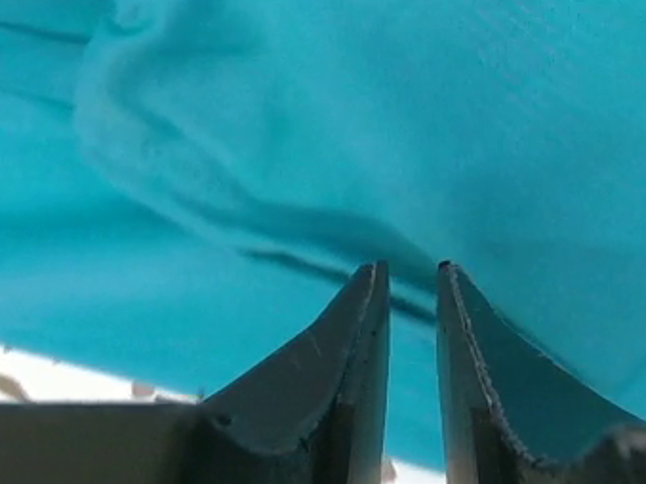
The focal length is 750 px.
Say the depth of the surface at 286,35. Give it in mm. 176 millimeters
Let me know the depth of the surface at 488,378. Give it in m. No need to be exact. 0.09 meters
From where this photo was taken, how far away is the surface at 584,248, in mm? 175 millimeters
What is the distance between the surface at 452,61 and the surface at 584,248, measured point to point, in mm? 55 millimeters
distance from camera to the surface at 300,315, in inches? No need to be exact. 8 inches
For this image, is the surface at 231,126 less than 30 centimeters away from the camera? yes
